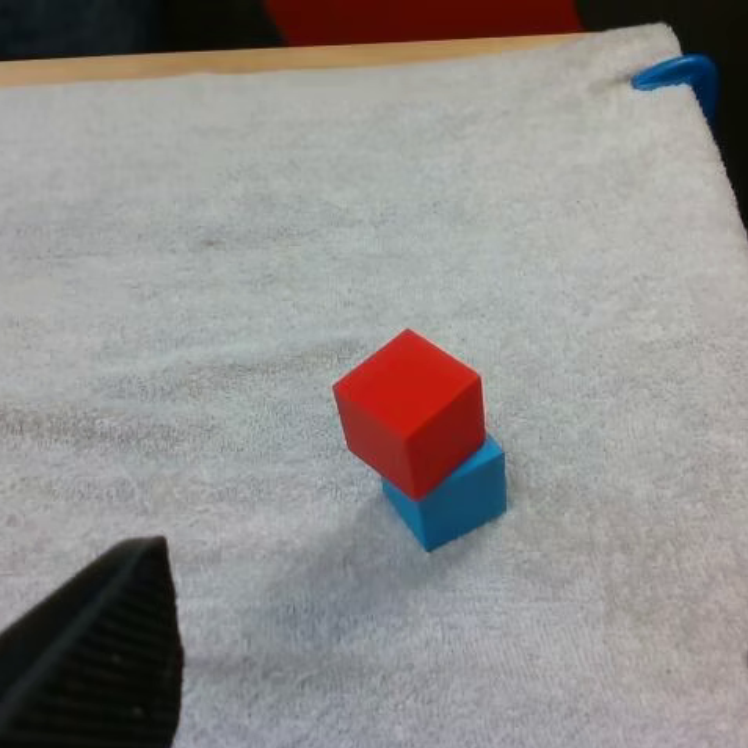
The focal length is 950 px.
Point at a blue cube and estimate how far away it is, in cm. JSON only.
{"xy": [447, 499], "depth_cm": 35.8}
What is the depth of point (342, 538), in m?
0.382
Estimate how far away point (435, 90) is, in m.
0.623
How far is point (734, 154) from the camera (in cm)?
102.4
